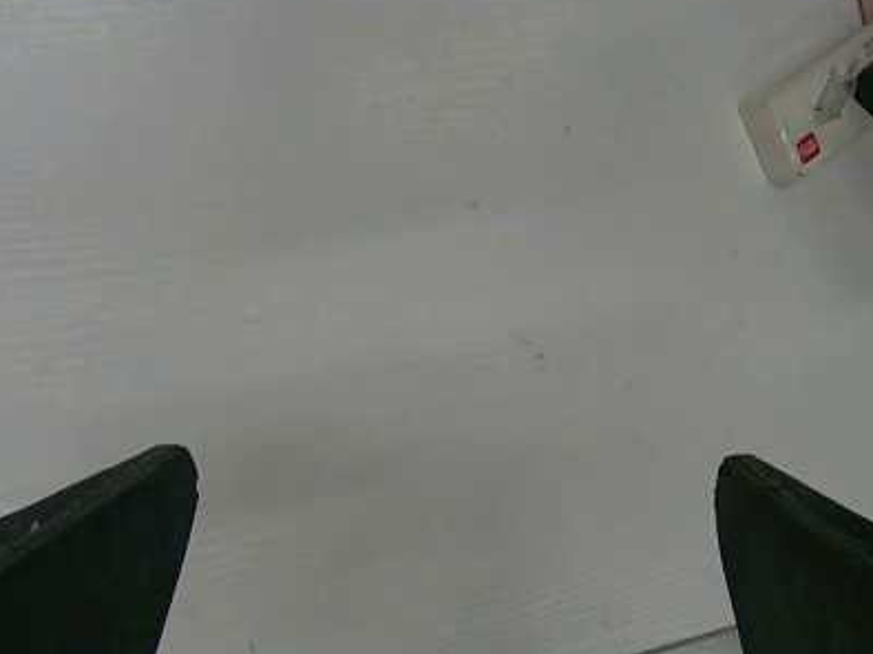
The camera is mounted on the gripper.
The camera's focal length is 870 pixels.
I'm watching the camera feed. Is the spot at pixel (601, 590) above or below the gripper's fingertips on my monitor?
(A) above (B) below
(B)
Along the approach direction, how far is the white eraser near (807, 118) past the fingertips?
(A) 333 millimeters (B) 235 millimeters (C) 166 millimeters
(C)
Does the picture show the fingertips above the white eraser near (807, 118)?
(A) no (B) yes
(A)
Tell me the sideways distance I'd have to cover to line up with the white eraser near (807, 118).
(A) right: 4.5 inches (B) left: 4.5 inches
(A)
